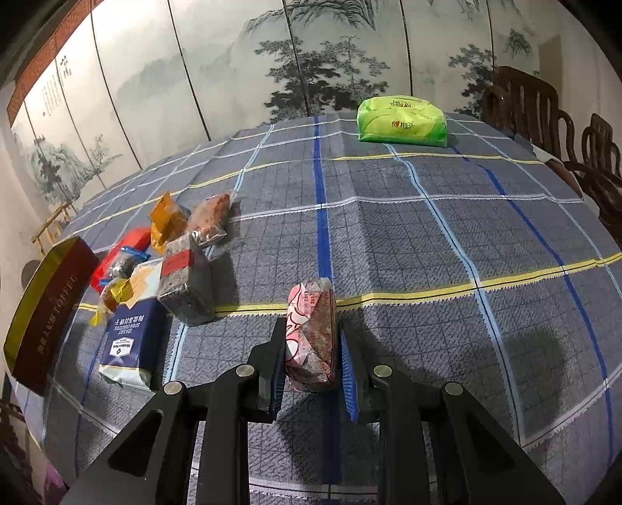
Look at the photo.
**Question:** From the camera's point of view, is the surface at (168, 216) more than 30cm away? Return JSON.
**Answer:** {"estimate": false}

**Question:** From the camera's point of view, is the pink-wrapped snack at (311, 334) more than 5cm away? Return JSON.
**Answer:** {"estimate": true}

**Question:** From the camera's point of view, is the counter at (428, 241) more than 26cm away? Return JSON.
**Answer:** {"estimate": false}

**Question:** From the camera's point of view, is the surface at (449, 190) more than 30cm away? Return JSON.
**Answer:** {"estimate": false}

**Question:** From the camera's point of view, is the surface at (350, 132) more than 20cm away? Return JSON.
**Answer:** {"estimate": true}

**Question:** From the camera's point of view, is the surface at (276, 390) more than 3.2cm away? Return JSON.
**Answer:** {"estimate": true}

